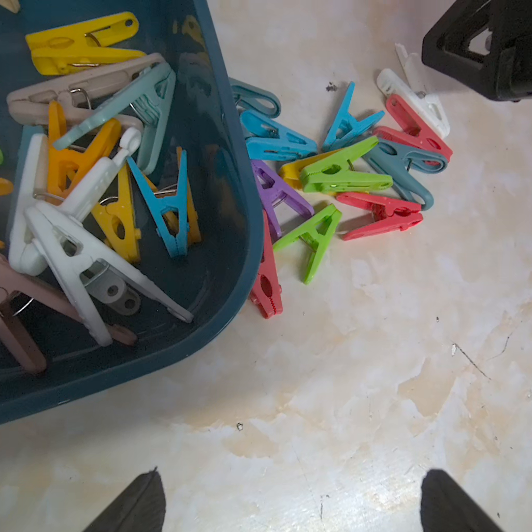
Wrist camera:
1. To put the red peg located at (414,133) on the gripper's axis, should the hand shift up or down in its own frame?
up
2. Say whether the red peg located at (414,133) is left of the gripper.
No
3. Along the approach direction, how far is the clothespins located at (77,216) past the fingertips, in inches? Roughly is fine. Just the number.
3
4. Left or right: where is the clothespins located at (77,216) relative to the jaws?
left
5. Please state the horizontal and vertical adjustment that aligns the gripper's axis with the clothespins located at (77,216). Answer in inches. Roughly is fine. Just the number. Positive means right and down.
(-3, -2)
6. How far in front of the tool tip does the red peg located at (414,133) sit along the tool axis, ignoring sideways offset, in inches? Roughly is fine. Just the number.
8
